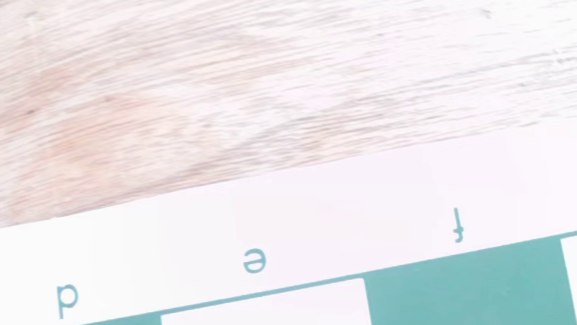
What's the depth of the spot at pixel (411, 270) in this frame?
159 millimetres.
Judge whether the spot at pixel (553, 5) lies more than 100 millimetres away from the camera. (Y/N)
Y.
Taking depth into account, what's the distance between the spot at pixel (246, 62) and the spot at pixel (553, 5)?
63 millimetres.
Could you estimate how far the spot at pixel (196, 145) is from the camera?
172 millimetres.
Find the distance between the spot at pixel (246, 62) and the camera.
175 millimetres.
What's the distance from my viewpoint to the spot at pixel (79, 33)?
182 millimetres.
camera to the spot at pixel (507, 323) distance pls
154 millimetres.
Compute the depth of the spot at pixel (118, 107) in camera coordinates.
176 millimetres.
